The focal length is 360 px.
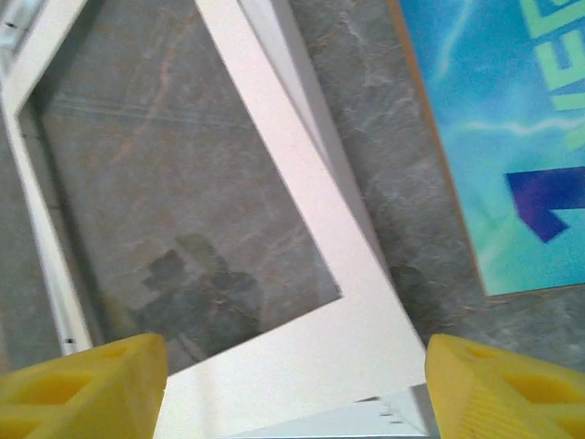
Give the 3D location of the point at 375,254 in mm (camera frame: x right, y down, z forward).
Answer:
(41, 17, 177)

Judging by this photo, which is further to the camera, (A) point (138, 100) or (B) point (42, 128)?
(B) point (42, 128)

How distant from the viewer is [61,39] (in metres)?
0.347

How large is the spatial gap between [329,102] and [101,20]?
25.5 centimetres

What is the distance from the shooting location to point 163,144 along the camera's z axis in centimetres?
29.1

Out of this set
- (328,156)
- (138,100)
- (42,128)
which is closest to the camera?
(328,156)

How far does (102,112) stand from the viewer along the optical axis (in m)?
0.336

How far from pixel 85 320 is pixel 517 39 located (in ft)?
1.342

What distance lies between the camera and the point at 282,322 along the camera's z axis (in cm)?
23.7

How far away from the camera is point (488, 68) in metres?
0.160

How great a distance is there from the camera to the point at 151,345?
8.6cm

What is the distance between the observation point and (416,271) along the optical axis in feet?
0.611

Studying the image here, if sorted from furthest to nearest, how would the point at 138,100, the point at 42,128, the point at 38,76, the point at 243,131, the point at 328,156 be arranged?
the point at 42,128, the point at 38,76, the point at 138,100, the point at 243,131, the point at 328,156

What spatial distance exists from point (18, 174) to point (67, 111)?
0.142 metres

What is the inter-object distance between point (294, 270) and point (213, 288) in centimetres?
7.6

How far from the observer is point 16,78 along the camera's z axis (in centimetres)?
38.6

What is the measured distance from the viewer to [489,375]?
0.227ft

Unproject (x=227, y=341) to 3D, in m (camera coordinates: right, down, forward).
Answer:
(-0.048, 0.090, 0.267)

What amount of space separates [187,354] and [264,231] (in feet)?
0.437

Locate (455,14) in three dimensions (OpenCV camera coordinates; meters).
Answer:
(0.076, -0.095, 0.165)

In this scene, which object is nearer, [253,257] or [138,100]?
[253,257]

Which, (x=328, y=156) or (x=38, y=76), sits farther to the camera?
(x=38, y=76)

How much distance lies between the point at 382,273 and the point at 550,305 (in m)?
0.072
